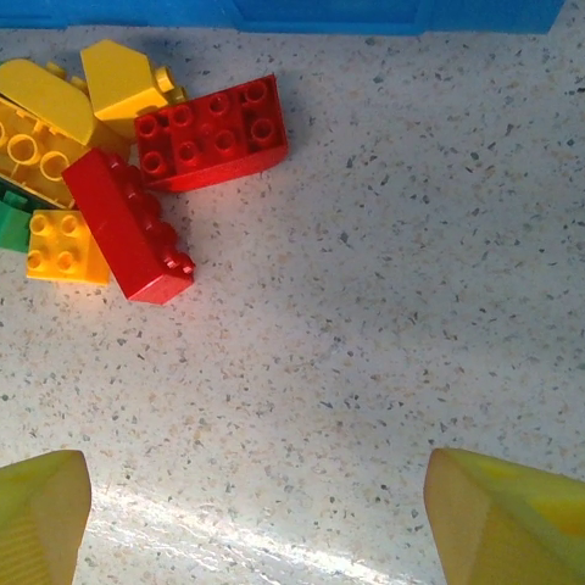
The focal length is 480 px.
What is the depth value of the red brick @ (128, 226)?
It's about 0.188m away.
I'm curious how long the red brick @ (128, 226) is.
Somewhere around 0.069m.
